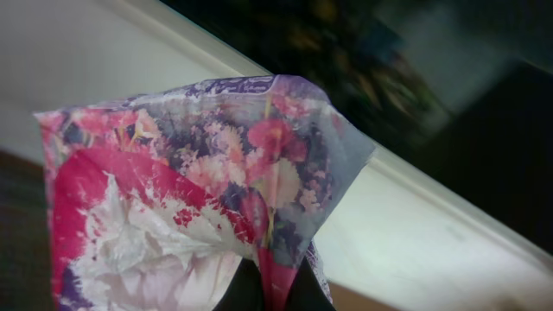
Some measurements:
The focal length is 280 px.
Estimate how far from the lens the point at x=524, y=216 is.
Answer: 68.9 cm
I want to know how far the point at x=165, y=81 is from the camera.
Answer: 44.1 cm
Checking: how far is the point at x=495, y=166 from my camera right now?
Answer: 76.2 cm
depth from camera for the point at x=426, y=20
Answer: 74.5 cm
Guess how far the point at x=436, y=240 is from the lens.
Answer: 67.6 cm
